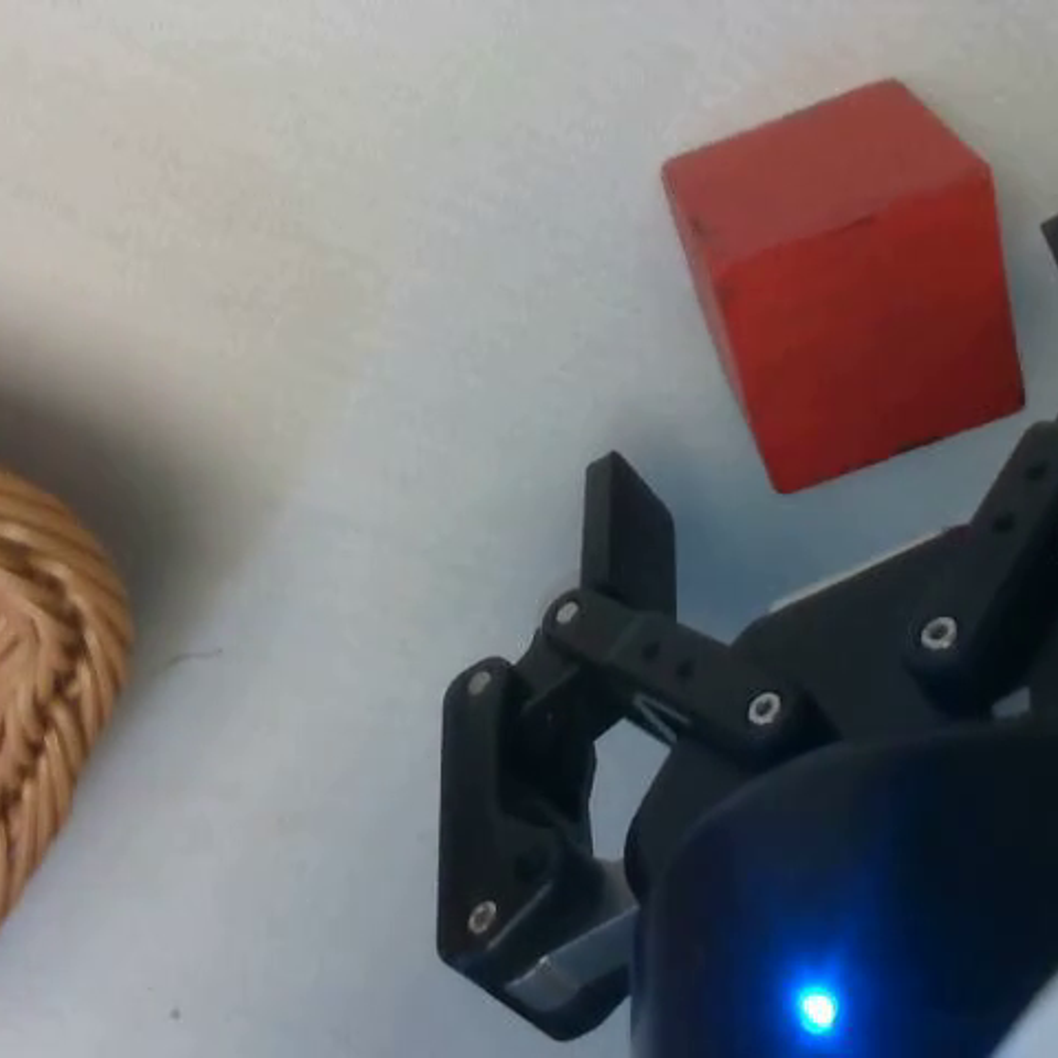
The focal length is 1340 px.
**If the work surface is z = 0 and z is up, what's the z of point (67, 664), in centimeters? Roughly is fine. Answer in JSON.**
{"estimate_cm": 6}

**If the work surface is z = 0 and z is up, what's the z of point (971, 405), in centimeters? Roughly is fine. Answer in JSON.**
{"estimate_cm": 5}

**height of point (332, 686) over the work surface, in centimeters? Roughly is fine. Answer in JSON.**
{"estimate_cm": 0}

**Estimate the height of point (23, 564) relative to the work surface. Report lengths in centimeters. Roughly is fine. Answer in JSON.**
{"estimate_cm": 6}

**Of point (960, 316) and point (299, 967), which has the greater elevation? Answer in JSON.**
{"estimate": "point (960, 316)"}

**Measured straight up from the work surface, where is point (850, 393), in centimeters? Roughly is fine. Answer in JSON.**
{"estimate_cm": 5}

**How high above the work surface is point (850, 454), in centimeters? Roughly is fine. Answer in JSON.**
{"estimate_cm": 5}

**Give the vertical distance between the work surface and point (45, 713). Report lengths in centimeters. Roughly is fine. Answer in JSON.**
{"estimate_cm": 6}

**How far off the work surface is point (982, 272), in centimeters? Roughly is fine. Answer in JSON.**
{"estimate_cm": 5}

